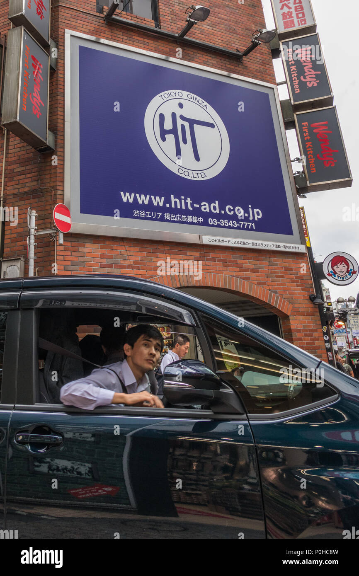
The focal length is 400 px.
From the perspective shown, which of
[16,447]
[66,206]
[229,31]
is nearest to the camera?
[16,447]

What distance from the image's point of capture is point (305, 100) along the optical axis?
8562 mm

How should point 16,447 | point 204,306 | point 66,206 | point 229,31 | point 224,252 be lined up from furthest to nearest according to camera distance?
point 229,31 > point 224,252 > point 66,206 > point 204,306 > point 16,447

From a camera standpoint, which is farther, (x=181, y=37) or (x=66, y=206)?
(x=181, y=37)

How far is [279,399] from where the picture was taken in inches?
69.9

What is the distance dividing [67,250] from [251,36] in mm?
6779

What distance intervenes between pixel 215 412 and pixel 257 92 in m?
8.52

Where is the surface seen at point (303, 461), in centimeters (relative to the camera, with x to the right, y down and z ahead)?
(47, 66, 151)

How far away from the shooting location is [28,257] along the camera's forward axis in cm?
582

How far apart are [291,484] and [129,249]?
5.38 metres

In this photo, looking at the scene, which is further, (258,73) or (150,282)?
(258,73)

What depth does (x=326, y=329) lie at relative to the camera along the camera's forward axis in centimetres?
818

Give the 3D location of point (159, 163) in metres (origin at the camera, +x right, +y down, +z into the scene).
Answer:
(-0.36, -2.25, 7.15)

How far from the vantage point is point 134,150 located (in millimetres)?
6996

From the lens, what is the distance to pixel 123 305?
1822 millimetres

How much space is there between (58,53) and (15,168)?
83.7 inches

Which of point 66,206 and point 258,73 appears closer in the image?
point 66,206

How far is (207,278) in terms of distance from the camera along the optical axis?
274 inches

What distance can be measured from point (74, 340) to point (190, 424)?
2.87 feet

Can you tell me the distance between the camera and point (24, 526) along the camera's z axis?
4.88 feet

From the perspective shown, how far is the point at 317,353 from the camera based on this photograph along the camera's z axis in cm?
736

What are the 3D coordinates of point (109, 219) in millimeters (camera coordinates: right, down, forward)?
(-1135, -1121, 6438)
